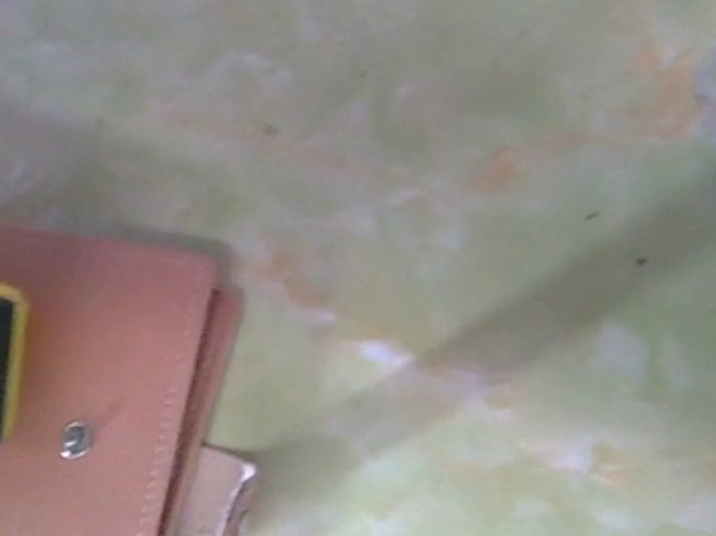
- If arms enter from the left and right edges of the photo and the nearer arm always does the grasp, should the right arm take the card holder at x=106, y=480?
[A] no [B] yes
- A
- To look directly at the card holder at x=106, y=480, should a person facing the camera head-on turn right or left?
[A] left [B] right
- B
